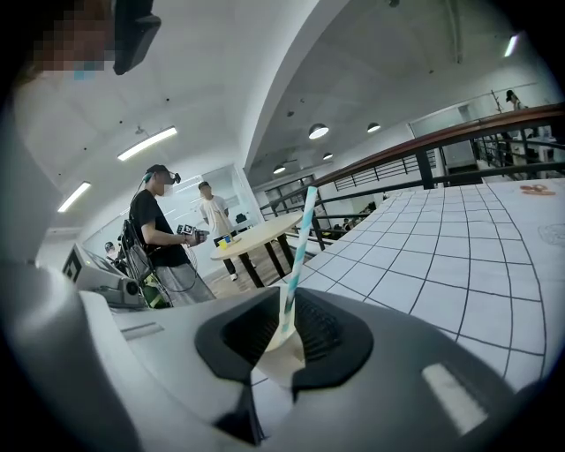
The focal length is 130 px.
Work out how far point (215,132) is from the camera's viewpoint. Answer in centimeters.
About 253.3 centimeters.
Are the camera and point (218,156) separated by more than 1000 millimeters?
yes
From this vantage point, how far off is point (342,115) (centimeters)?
About 364.2 centimeters.
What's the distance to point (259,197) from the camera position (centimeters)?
Point (259,197) sits about 565.8 centimeters away.
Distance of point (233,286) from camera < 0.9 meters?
no
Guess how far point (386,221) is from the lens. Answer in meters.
0.361 meters, roughly.
